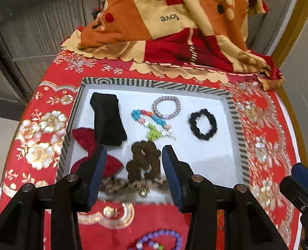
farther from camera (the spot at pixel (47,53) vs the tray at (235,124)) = The spot at pixel (47,53).
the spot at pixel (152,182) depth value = 23 cm.
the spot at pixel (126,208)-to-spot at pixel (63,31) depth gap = 33 cm.
